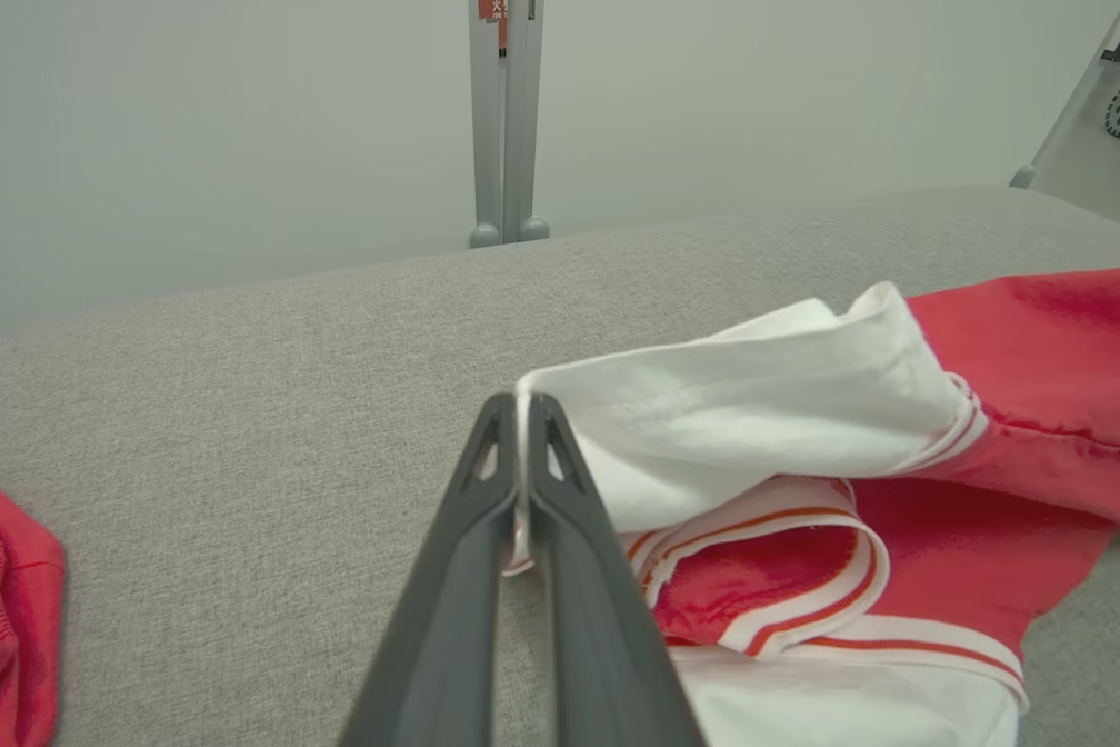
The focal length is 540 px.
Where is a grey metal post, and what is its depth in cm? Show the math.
Position in the image: (516, 122)
Endpoints: (473, 124), (537, 124)
Apparent size = 537 - 473 = 64 px
Real size ~ 7.7 cm
Depth = focal length * real size / apparent size = 540 * 7.7 / 64 = 65.0 cm
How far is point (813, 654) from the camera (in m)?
0.175
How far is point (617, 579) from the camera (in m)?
0.069
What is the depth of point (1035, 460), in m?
0.168
